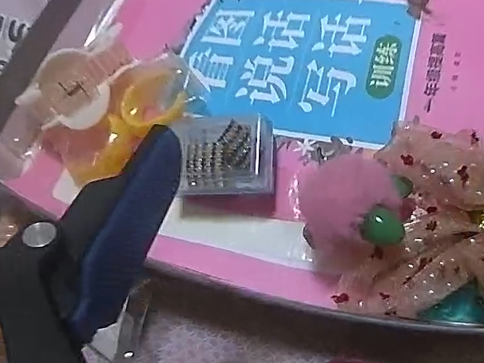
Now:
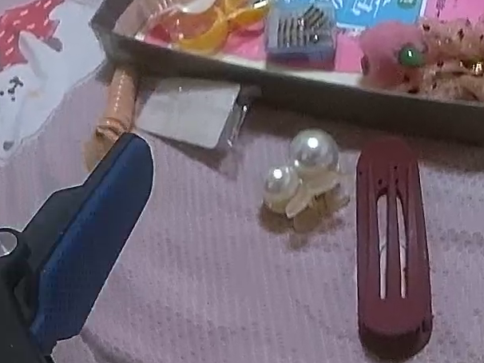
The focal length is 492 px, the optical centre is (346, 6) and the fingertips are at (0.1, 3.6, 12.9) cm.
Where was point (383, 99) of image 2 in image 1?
[338, 319]
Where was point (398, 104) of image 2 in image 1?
[359, 321]
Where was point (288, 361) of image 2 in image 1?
out of view
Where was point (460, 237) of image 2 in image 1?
out of view
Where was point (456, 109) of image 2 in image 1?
[452, 332]
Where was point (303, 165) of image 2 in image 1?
out of view
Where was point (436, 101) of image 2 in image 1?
[421, 319]
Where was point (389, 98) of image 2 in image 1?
[346, 319]
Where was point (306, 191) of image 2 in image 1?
out of view
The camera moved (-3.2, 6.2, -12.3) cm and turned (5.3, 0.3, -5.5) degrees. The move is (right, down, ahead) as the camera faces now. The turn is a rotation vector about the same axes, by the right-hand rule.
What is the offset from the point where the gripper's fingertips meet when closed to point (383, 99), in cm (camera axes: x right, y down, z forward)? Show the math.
In image 1: (338, 319)
Lens distortion: too large to triangulate
Depth ≈ 24.6 cm
Right of the camera = (x − centre x) × depth / focal length = (383 − 346) × 24.6 / 492 = 1.9 cm
Down from the camera = (y − centre y) × depth / focal length = (99 − 6) × 24.6 / 492 = 4.7 cm
Offset = (right, down, depth) − fingertips = (1.9, 4.7, 24.6) − (0.1, 3.6, 12.9) = (1.8, 1.1, 11.7) cm
Between the fingers? no
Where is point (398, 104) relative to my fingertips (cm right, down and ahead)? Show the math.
In image 1: (359, 321)
Lens distortion: too large to triangulate
Depth ≈ 24.5 cm
Right of the camera = (x − centre x) × depth / focal length = (398 − 346) × 24.5 / 492 = 2.6 cm
Down from the camera = (y − centre y) × depth / focal length = (104 − 6) × 24.5 / 492 = 4.9 cm
Offset = (right, down, depth) − fingertips = (2.6, 4.9, 24.5) − (0.1, 3.6, 12.9) = (2.5, 1.3, 11.6) cm
Between the fingers? no
